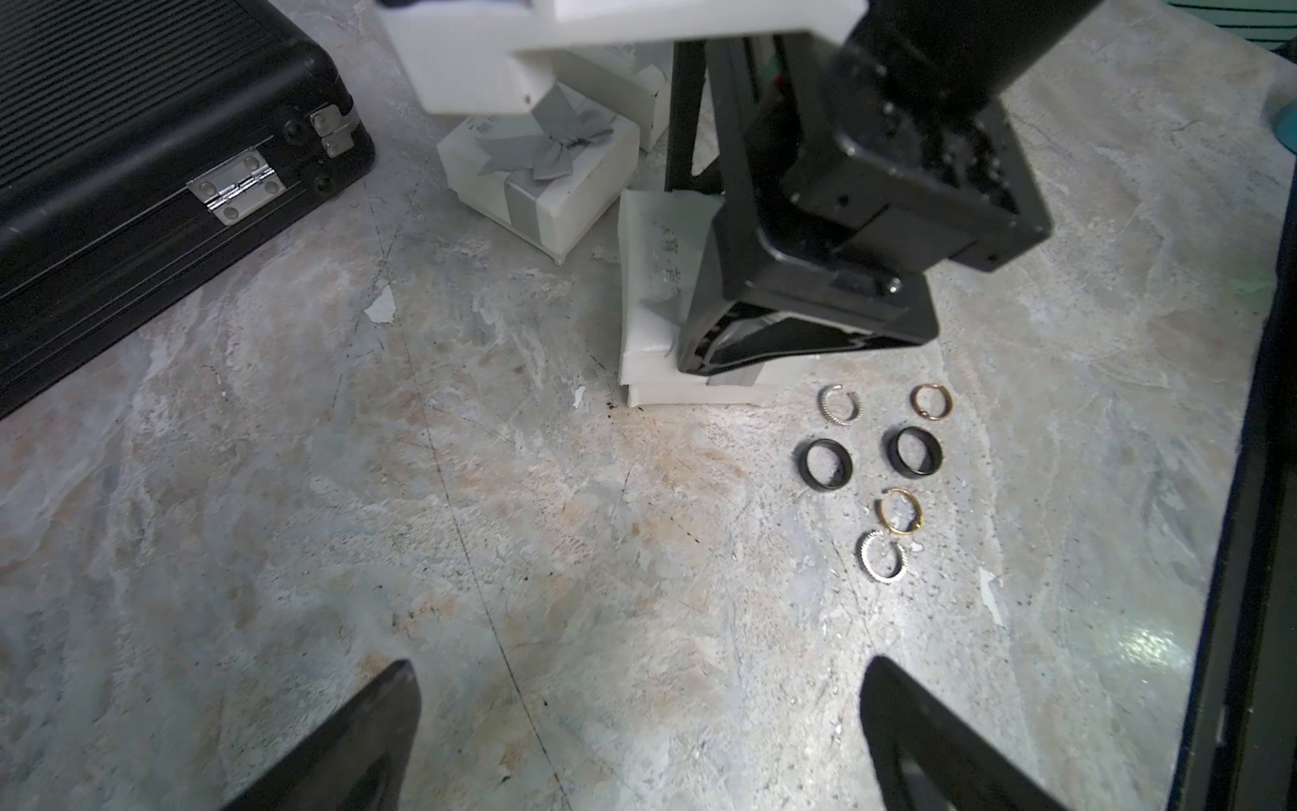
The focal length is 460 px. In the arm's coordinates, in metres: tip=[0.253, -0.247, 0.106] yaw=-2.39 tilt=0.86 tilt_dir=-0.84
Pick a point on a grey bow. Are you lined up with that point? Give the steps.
Grey bow: pixel (542, 153)
Spot straight below the gripper: (635, 642)
Gap right in the image ≈ -0.046 m
Gap up in the image ≈ 0.203 m
Image right, in the arm's axes = (cos(yaw), sin(yaw)) = (cos(-2.39), sin(-2.39)) = (-0.731, -0.683)
Image up, in the arm's axes = (-sin(yaw), cos(yaw)) = (0.683, -0.731)
Move = gap right · image right + gap up · image up = -0.046 · (-0.731, -0.683) + 0.203 · (0.683, -0.731) = (0.172, -0.117) m
Target = tip + move = (0.253, -0.247) + (0.172, -0.117) = (0.425, -0.364) m
Distance to move = √(0.172² + (-0.117)²) = 0.208 m
Lined up (within 0.02 m)? 0.208 ≥ 0.02, so no
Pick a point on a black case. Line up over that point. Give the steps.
Black case: pixel (146, 91)
Spot straight below the gripper: (635, 642)
Gap right in the image ≈ -0.214 m
Gap up in the image ≈ 0.208 m
Image right, in the arm's axes = (cos(yaw), sin(yaw)) = (cos(-2.39), sin(-2.39)) = (-0.731, -0.683)
Image up, in the arm's axes = (-sin(yaw), cos(yaw)) = (0.683, -0.731)
Move = gap right · image right + gap up · image up = -0.214 · (-0.731, -0.683) + 0.208 · (0.683, -0.731) = (0.298, -0.006) m
Target = tip + move = (0.253, -0.247) + (0.298, -0.006) = (0.551, -0.253) m
Distance to move = √(0.298² + (-0.006)²) = 0.298 m
Lined up before moving (within 0.02 m)? 0.298 ≥ 0.02, so no
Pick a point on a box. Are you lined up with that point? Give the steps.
Box: pixel (547, 209)
Spot straight below the gripper: (635, 642)
Gap right in the image ≈ -0.042 m
Gap up in the image ≈ 0.175 m
Image right, in the arm's axes = (cos(yaw), sin(yaw)) = (cos(-2.39), sin(-2.39)) = (-0.731, -0.683)
Image up, in the arm's axes = (-sin(yaw), cos(yaw)) = (0.683, -0.731)
Move = gap right · image right + gap up · image up = -0.042 · (-0.731, -0.683) + 0.175 · (0.683, -0.731) = (0.150, -0.099) m
Target = tip + move = (0.253, -0.247) + (0.150, -0.099) = (0.403, -0.346) m
Distance to move = √(0.150² + (-0.099)²) = 0.180 m
Lined up (within 0.02 m)? 0.180 ≥ 0.02, so no
